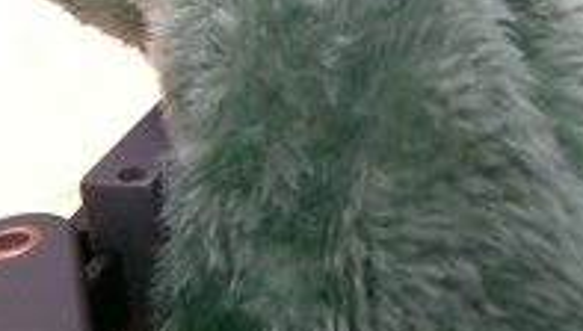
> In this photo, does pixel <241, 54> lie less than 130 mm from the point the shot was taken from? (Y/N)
Y
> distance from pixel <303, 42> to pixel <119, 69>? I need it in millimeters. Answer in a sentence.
Between pixel <303, 42> and pixel <119, 69>, the distance is 139 mm.
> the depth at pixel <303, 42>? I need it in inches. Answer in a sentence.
The z-distance from the camera to pixel <303, 42> is 2.4 in.
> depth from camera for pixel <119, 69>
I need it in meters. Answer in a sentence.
Pixel <119, 69> appears at a camera distance of 0.190 m.
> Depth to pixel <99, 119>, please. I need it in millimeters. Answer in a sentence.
The distance between the lens and pixel <99, 119> is 184 mm.
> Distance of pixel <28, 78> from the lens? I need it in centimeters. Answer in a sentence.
Pixel <28, 78> has a depth from the camera of 19.1 cm.
